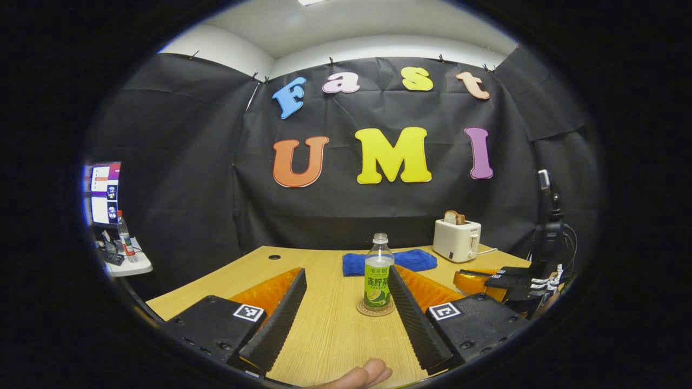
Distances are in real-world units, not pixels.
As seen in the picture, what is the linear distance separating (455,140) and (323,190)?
674 millimetres

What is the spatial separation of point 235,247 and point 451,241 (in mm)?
1008

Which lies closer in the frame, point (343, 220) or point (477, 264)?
point (477, 264)

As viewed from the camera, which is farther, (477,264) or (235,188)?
(235,188)

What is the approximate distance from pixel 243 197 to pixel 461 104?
1.295 m

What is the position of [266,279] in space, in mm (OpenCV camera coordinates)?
(-234, 279, 415)

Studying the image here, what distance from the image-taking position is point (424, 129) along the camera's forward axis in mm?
671

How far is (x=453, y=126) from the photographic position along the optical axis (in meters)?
0.642

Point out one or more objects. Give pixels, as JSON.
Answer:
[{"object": "monitor", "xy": [101, 194]}, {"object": "side table", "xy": [128, 266]}]

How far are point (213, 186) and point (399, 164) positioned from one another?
0.890 meters

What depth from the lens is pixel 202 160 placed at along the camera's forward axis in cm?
60.4

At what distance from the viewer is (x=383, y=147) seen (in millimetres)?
694

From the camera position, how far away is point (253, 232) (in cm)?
79.4

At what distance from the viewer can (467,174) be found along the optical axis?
2.046ft

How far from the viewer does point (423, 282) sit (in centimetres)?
10.6

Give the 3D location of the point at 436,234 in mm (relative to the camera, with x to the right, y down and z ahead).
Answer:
(381, 181, 636)

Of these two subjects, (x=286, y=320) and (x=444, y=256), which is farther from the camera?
(x=444, y=256)

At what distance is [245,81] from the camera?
765mm
